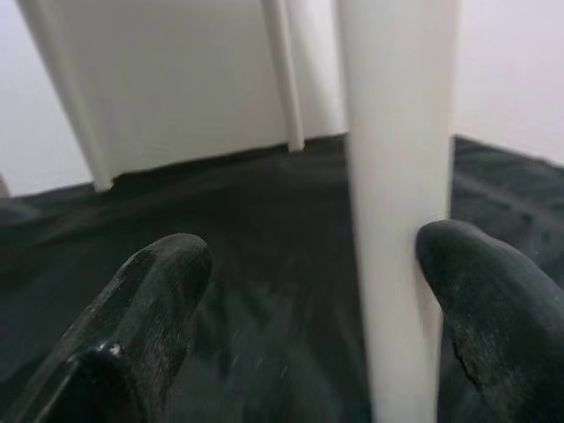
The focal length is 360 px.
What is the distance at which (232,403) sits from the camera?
0.181 meters

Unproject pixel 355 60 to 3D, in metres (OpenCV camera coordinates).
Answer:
(0.019, -0.038, 0.094)

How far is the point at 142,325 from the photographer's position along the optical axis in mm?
63

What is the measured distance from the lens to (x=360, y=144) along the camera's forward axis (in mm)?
101

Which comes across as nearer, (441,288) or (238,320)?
(441,288)

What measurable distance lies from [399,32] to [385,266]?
0.065 metres

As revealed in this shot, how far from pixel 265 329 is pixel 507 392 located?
0.184 meters

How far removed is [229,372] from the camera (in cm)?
20.1

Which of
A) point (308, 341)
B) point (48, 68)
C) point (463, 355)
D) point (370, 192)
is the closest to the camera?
point (463, 355)

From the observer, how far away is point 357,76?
9.6 cm

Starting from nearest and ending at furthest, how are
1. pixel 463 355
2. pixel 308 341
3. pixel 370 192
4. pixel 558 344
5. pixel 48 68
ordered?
pixel 558 344 < pixel 463 355 < pixel 370 192 < pixel 308 341 < pixel 48 68

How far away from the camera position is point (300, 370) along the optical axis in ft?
0.643

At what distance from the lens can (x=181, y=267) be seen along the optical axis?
0.269ft

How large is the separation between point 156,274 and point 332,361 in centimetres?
15.5

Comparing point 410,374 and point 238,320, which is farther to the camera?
point 238,320

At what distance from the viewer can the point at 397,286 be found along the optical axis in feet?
0.352

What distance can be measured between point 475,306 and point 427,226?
1.14 inches

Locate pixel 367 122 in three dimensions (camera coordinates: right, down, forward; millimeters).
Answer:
(24, -22, 98)

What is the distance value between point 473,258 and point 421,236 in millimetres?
21

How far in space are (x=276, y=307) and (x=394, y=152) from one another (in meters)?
0.183

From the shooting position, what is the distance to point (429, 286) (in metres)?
0.095

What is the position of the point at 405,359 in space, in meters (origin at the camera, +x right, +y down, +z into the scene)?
(0.041, 0.052, 0.117)

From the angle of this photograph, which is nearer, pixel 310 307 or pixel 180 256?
pixel 180 256
